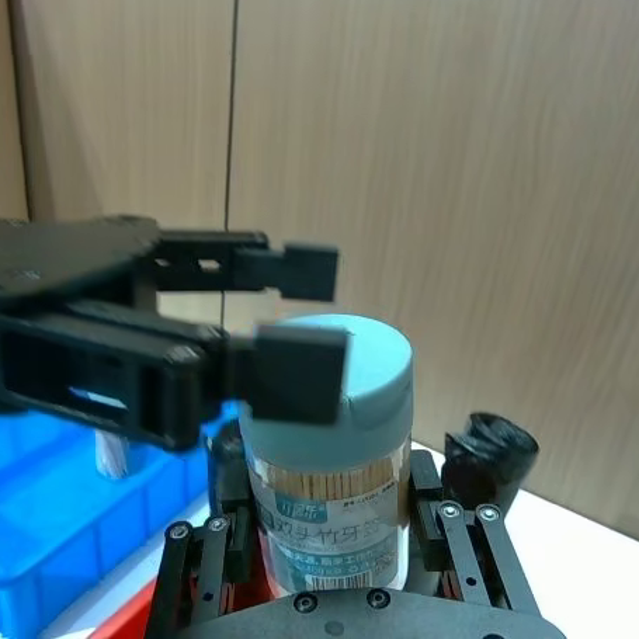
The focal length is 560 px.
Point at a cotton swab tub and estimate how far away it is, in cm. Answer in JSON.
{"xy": [333, 444], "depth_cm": 11.9}
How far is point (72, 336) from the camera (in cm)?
9.9
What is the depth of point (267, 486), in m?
0.132
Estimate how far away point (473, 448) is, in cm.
34.4
